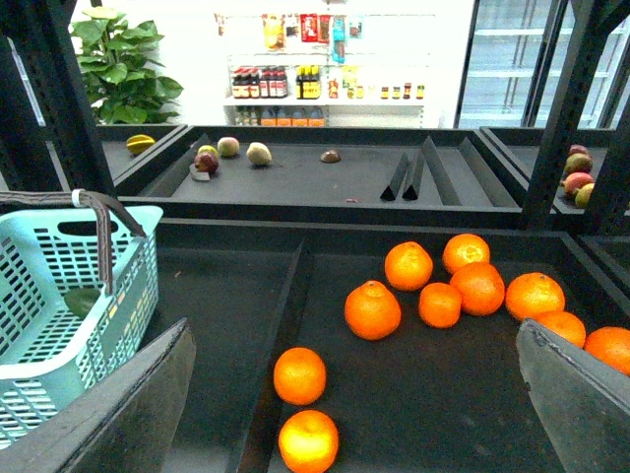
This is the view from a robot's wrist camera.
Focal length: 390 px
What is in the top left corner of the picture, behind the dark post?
A green leafy plant
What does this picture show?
It shows a store-like display with dark bins holding orange fruits and other produce, a pale basket to one side, shelves of bottles and packages behind, and two gripper fingers at the lower edges.
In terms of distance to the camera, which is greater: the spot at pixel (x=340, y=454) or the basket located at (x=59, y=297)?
The basket located at (x=59, y=297)
